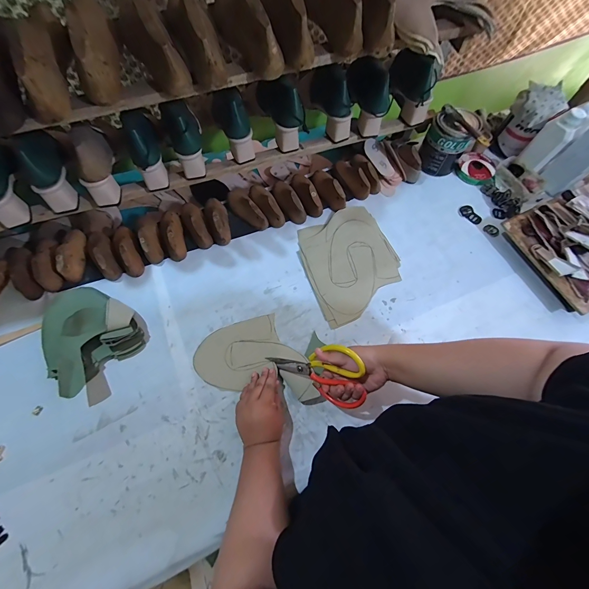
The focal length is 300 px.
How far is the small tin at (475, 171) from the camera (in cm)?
80.7
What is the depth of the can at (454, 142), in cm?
76.6
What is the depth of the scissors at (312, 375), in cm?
55.3
